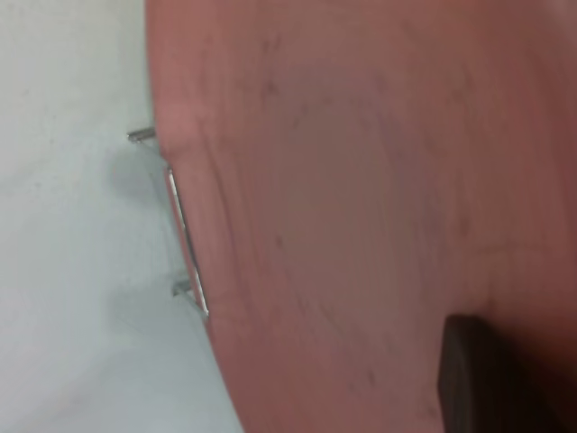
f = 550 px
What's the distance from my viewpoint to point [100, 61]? 11 inches.
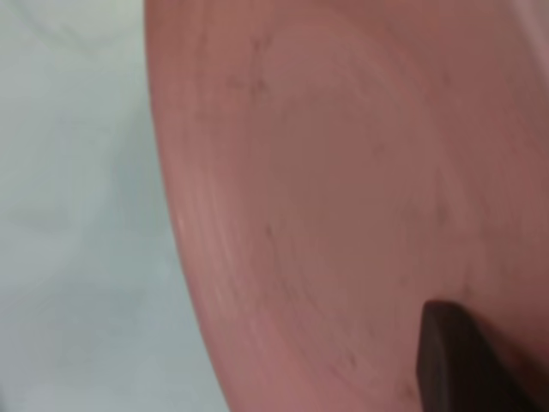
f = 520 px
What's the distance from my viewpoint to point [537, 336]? 4 inches.
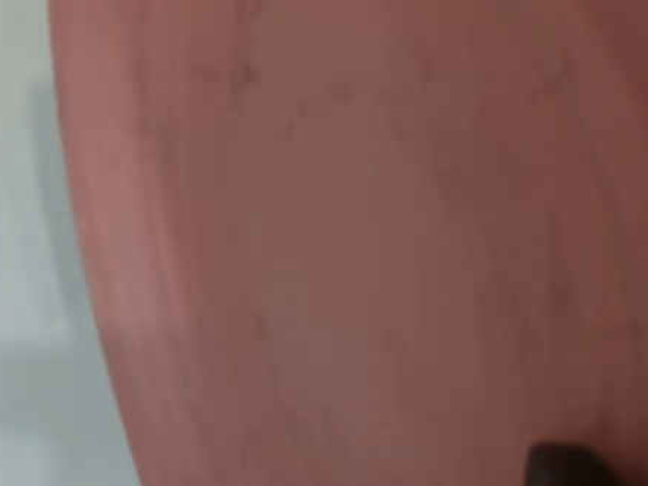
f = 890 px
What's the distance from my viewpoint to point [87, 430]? 13 inches.
